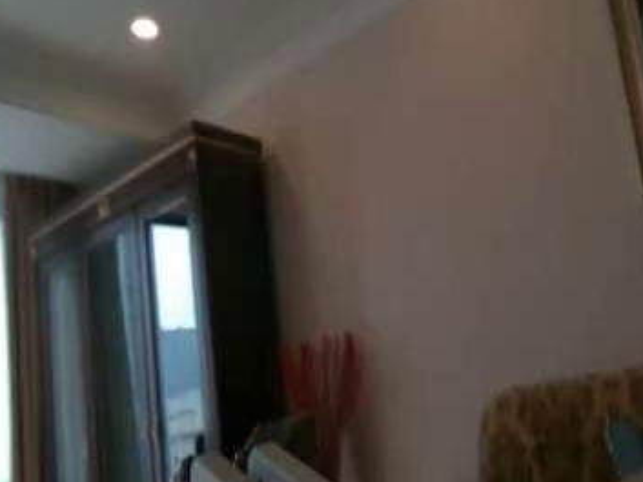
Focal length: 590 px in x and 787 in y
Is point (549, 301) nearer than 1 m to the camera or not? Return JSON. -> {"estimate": false}
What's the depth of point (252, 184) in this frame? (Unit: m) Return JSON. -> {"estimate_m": 3.11}
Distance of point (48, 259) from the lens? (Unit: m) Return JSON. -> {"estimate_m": 3.77}
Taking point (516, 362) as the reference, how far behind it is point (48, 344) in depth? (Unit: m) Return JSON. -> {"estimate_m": 1.54}
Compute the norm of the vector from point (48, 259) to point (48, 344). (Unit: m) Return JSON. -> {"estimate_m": 0.37}
